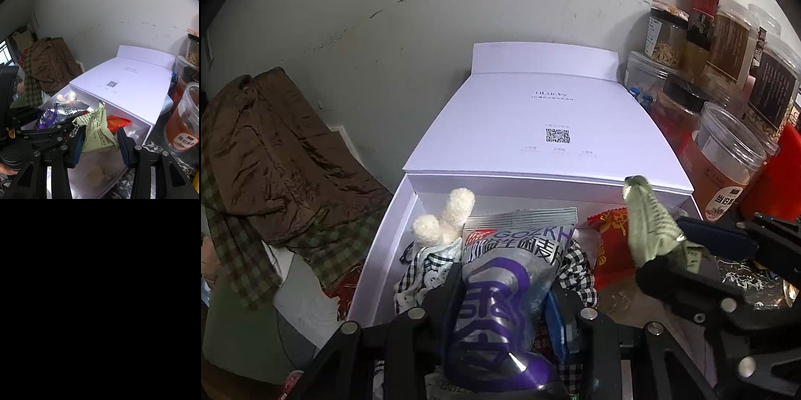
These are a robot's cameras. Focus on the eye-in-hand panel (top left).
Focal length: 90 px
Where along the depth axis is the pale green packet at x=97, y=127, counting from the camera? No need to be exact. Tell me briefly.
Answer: Depth: 111 millimeters.
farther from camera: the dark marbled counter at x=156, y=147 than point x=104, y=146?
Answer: yes
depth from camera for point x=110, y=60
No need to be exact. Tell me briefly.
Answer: About 318 millimeters from the camera.
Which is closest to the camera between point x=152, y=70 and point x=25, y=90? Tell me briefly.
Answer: Should be point x=152, y=70.
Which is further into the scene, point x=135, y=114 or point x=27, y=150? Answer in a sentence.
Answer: Point x=135, y=114 is deeper.
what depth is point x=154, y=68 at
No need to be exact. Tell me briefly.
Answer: About 232 millimeters from the camera.
